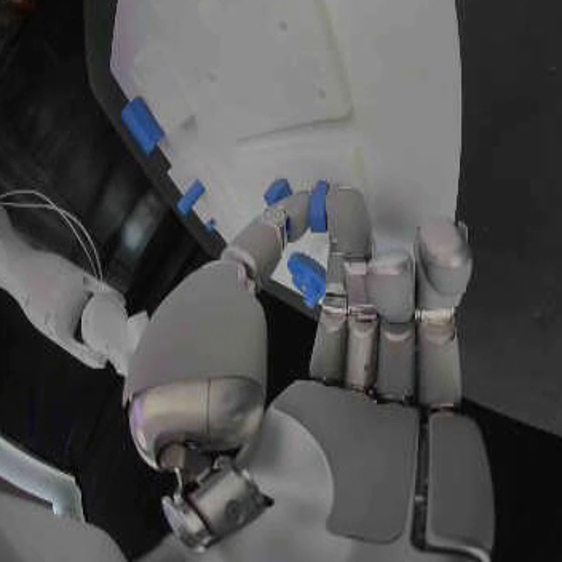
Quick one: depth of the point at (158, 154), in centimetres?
34.3 cm
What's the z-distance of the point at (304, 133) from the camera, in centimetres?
11.3 cm
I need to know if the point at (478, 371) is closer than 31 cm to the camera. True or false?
True
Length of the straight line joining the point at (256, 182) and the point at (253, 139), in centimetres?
3.9 cm
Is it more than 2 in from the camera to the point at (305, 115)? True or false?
True
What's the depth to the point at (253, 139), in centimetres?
14.5 cm
